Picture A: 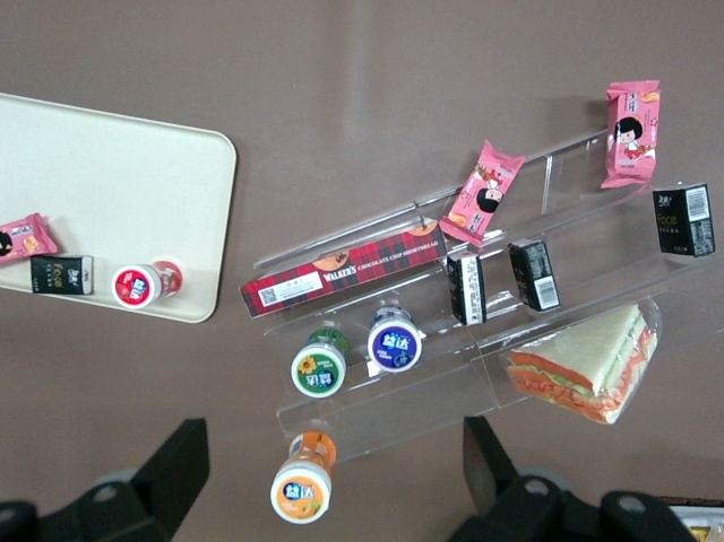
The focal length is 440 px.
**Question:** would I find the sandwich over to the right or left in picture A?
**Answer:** right

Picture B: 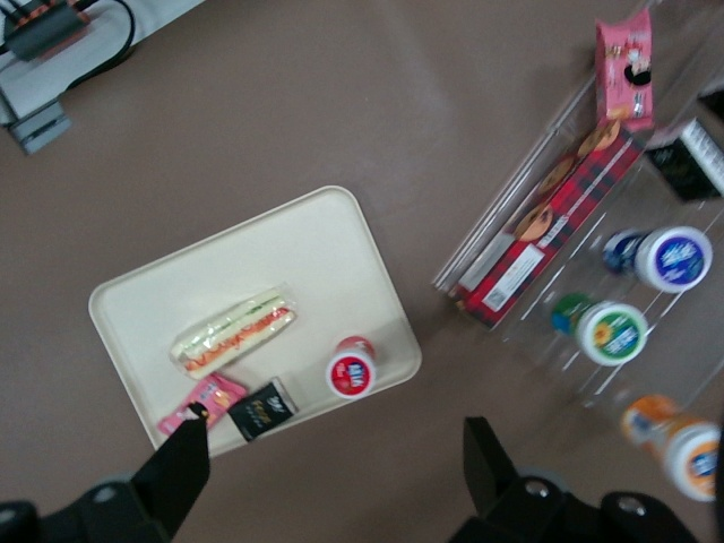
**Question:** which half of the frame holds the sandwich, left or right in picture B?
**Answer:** left

